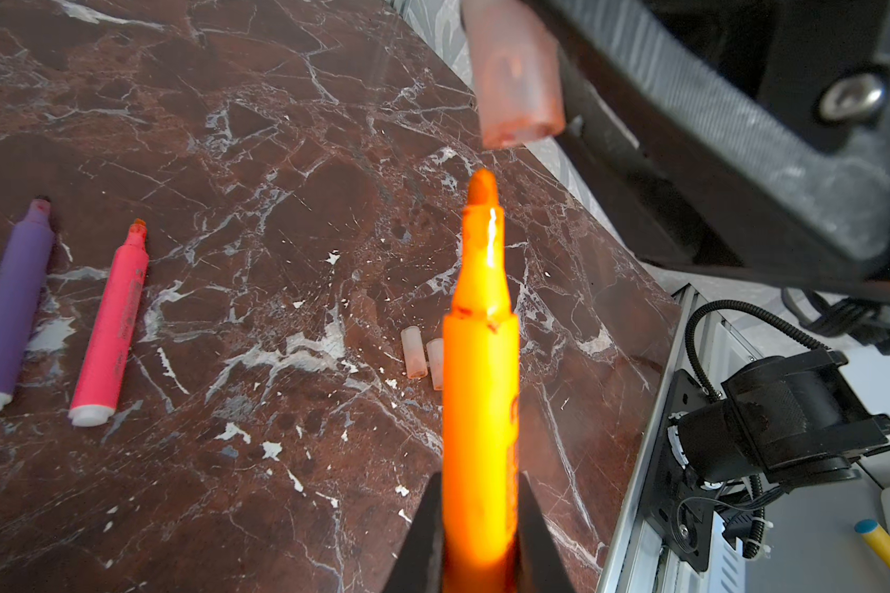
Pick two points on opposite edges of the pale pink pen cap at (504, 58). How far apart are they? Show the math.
Real size ≈ 1.5 cm
Edges: (470, 64), (557, 50)
Size in the image = √((557 - 470)² + (64 - 50)²) = 88 px
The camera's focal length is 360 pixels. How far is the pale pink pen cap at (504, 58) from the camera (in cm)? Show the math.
Distance from the camera = focal length × real size / size in the image = 360 × 1.5 / 88 = 6.1 cm
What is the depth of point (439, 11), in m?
0.65
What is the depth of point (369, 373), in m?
0.26
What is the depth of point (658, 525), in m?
0.30
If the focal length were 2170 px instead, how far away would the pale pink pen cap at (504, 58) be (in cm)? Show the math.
Distance from the camera = focal length × real size / size in the image = 2170 × 1.5 / 88 = 37.0 cm
